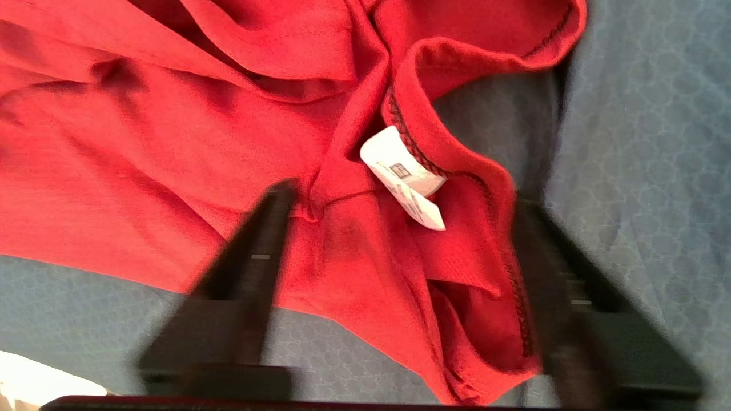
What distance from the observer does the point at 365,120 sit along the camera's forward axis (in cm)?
12.1

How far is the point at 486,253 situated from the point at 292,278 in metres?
0.071

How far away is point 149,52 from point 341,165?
0.256 ft

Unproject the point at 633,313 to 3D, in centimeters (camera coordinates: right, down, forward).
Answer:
(5.3, 2.1, 7.2)

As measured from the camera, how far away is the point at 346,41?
11.6cm

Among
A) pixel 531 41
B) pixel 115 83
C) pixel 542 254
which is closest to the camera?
pixel 542 254

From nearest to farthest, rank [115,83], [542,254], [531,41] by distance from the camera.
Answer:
1. [542,254]
2. [531,41]
3. [115,83]

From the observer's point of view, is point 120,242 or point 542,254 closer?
point 542,254

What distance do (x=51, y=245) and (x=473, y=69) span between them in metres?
0.207

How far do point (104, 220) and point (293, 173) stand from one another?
3.78 inches

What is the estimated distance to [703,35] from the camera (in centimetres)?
10.9

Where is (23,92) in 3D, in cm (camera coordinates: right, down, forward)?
(-14.6, -4.8, 15.4)

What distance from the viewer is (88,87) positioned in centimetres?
14.9

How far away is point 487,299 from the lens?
0.129 m

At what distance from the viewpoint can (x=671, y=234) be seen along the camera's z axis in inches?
4.72

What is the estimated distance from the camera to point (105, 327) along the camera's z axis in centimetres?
19.4

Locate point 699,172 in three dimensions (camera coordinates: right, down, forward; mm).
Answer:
(104, -10, 114)

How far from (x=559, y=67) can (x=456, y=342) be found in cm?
9.9

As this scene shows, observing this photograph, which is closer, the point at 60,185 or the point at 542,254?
the point at 542,254

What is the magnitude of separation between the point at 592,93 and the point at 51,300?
10.71 inches

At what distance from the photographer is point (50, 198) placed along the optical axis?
0.165m

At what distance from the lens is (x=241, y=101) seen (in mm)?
137
